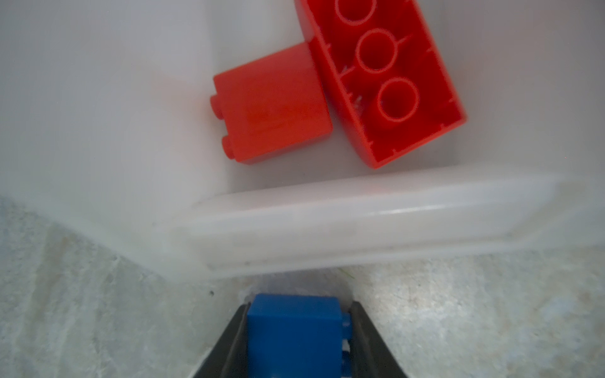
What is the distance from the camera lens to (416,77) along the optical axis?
72mm

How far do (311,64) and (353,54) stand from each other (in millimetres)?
16

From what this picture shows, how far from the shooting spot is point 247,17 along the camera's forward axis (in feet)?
0.30

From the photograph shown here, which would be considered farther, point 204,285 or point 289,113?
point 204,285

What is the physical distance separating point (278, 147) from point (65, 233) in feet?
0.39

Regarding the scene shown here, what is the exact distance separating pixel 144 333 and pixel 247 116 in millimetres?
111

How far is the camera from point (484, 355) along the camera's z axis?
92 mm

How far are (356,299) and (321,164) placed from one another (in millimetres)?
59

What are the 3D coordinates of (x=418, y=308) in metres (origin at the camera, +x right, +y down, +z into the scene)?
(0.053, 0.048, 0.093)

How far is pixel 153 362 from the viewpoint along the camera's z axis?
0.10 metres

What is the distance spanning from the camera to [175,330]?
0.339 feet

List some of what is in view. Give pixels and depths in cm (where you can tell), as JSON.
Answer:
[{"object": "blue lego", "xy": [290, 336], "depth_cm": 8.3}, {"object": "containers", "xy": [359, 222]}]

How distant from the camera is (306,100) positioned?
0.248 feet

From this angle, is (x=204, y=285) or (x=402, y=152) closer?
(x=402, y=152)

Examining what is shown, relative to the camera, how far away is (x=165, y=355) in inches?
4.11

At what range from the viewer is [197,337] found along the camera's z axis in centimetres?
10.3

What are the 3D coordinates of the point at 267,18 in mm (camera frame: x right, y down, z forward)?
(-13, -69, 91)
